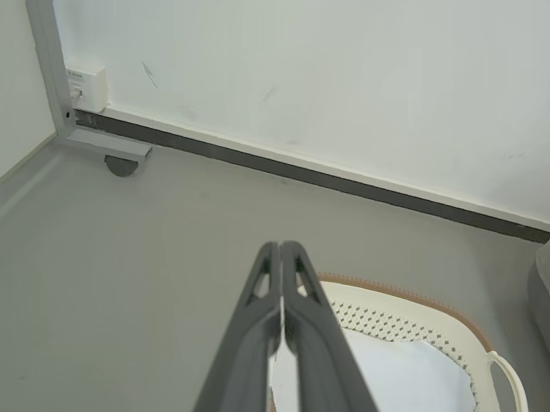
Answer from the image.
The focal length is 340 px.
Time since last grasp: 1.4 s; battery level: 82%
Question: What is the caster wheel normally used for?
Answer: Rolling something along the floor

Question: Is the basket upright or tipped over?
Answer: Upright

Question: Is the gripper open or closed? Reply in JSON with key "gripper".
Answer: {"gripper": "closed"}

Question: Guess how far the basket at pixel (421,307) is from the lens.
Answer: 48.1 centimeters

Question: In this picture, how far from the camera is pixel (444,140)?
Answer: 77.0 centimeters

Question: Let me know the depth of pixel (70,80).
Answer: 75.8 centimeters

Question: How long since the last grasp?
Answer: It has been 1.4 s since the last grasp.

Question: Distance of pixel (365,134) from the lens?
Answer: 79.2 centimeters

